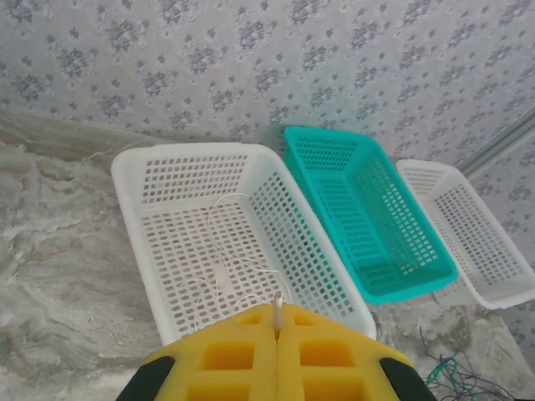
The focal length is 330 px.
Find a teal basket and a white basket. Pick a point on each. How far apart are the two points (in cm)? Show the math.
Teal basket: pixel (396, 259), depth ≈ 67.4 cm
White basket: pixel (498, 277), depth ≈ 75.5 cm
Gap in the image plane ≈ 27.7 cm
Depth gap = 75.5 − 67.4 = 8.1 cm
Total distance = √(gap in the image plane² + depth gap²) = √(27.7² + 8.1²) = 28.9 cm
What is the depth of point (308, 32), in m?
0.51
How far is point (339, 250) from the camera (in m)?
0.49
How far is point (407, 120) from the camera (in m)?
0.72
